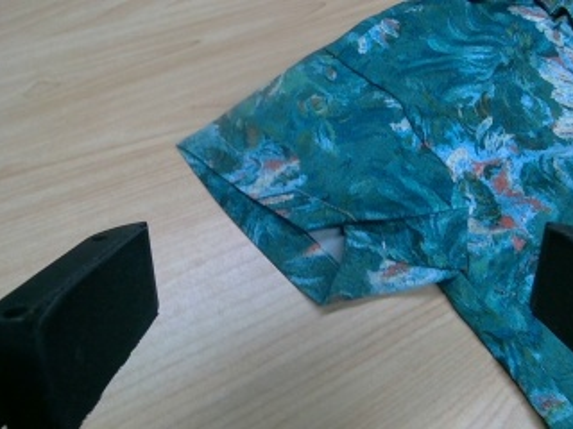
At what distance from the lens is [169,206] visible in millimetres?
204

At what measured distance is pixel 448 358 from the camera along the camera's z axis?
16.4cm

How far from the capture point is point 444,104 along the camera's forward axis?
9.03 inches

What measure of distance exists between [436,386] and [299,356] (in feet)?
0.191

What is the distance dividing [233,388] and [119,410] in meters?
0.046

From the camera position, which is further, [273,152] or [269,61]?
[269,61]

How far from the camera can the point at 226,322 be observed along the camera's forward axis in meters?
0.173

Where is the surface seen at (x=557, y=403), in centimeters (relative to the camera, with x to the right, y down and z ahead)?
(11.1, 7.7, 15.2)

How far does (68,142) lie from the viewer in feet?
0.742

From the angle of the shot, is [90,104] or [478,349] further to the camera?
[90,104]

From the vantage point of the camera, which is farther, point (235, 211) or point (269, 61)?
point (269, 61)

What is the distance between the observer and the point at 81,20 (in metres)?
0.281

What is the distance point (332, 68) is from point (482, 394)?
198mm

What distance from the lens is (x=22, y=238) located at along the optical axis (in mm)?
196

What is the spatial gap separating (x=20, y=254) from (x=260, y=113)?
0.143 metres

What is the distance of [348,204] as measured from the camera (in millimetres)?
190

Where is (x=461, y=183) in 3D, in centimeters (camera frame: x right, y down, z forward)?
(9.3, -1.7, 20.2)

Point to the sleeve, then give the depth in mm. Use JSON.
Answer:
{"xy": [328, 168], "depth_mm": 211}
